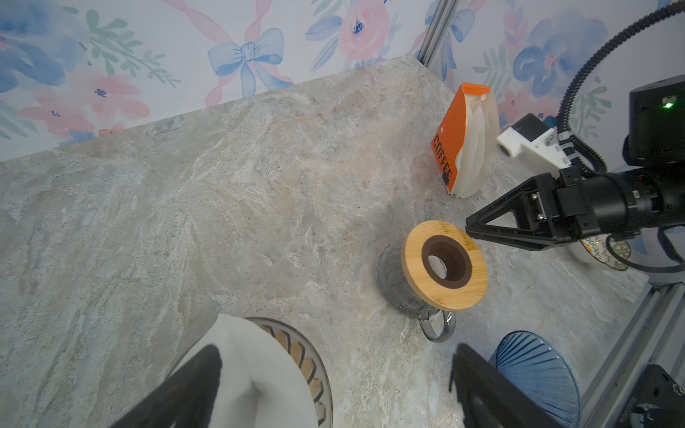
Q1. If we only count the gripper's forward direction, how far is the grey ribbed dripper at column 524, row 367 from the fingertips?
A) 0.072 m B) 0.208 m C) 0.353 m D) 0.123 m
A1. D

Q2. Left or right of the claw is the grey ribbed dripper at column 524, row 367?
A) left B) right
A2. B

Q3. I want to point straight at the grey ribbed dripper at column 524, row 367. In my camera view, up or down?
A) down B) up
A3. A

